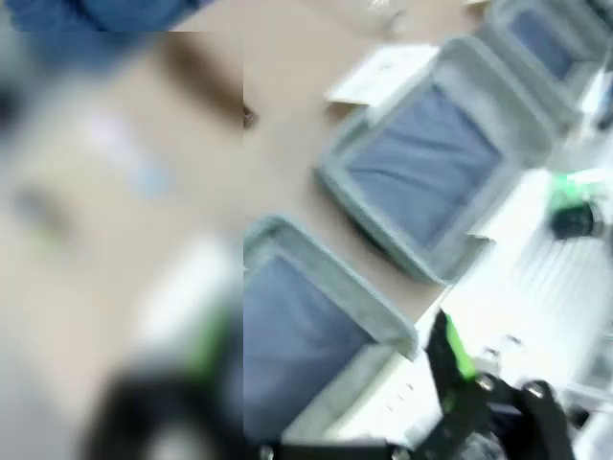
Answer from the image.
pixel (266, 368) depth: 16 inches
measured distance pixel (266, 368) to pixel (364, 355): 5 inches
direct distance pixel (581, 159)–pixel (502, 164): 10 inches
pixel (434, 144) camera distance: 18 inches
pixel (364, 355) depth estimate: 17 inches
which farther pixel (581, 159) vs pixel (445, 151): pixel (581, 159)
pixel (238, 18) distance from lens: 18 inches
